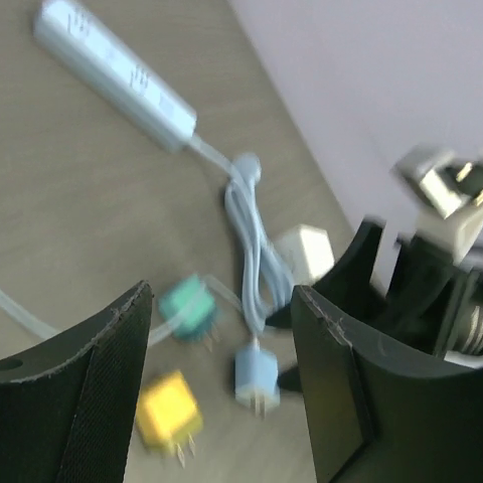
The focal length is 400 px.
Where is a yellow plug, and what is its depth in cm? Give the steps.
Pixel: (168, 417)
Opposite edges: (143, 436), (197, 409)
Span in pixels = sqrt((197 - 143)^2 + (436 - 409)^2) = 60 px
Real span: about 4.3 cm
Depth = focal length * real span / span in pixels = 400 * 4.3 / 60 = 28.7 cm
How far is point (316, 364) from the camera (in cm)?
11.0
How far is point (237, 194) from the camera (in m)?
0.47
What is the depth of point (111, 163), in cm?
36.1
